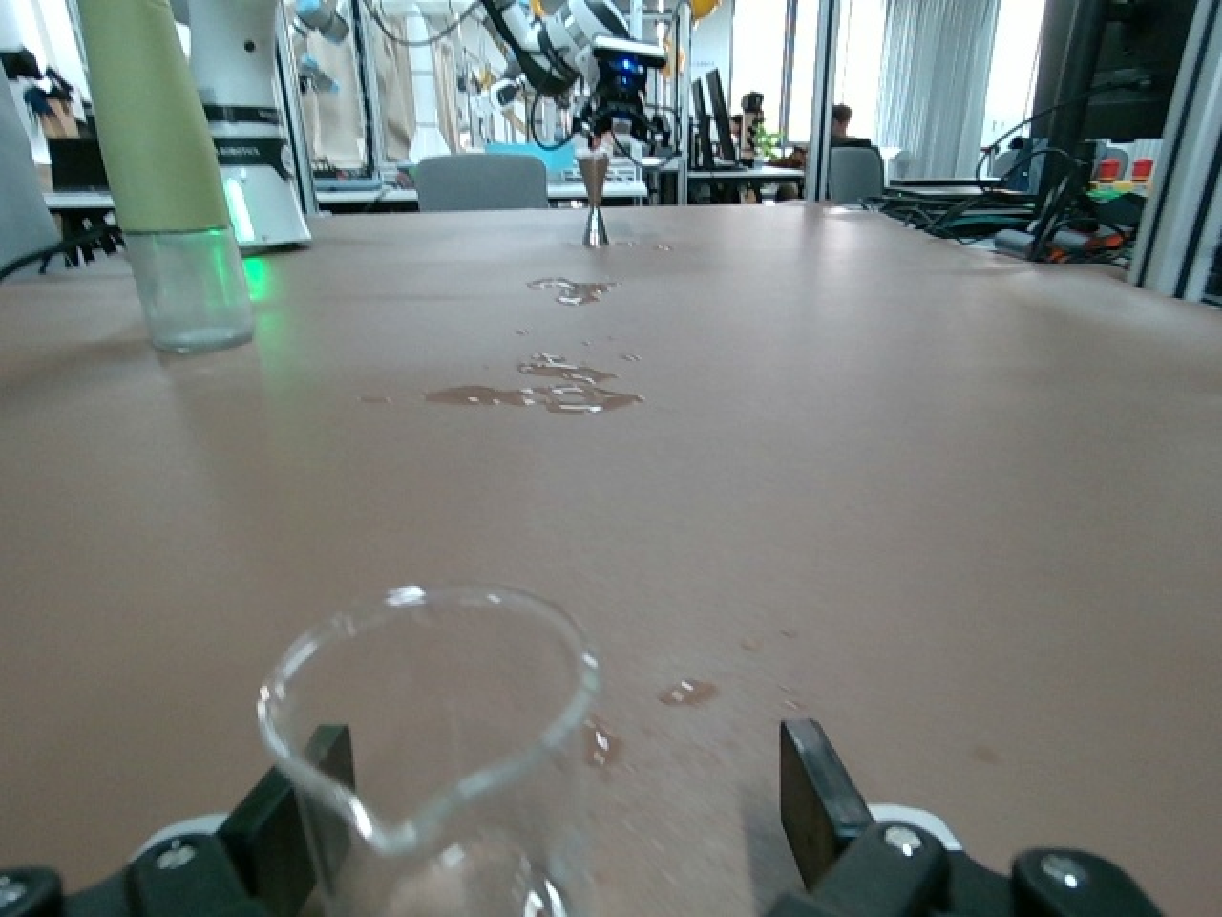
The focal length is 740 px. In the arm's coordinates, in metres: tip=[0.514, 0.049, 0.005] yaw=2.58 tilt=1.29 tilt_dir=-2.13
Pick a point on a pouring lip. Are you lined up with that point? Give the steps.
Pouring lip: pixel (396, 839)
Going straight down, the gripper lands at: (568, 780)
Offset right in the picture ≈ -0.035 m
Offset up in the picture ≈ -0.018 m
Picture right, in the arm's axes = (cos(yaw), sin(yaw)) = (cos(2.58), sin(2.58)) = (-0.846, 0.533)
Picture up, in the arm's axes = (-sin(yaw), cos(yaw)) = (-0.533, -0.846)
Move = offset right * picture right + offset up * picture up = -0.035 * (-0.846, 0.533) + (-0.018) * (-0.533, -0.846) = (0.039, -0.003) m
Goal = tip + move = (0.514, 0.049) + (0.039, -0.003) = (0.553, 0.046) m
Distance to move = sqrt(0.039^2 + (-0.003)^2) = 0.039 m
Lined up (within 0.02 m)? 0.039 >= 0.02, so no
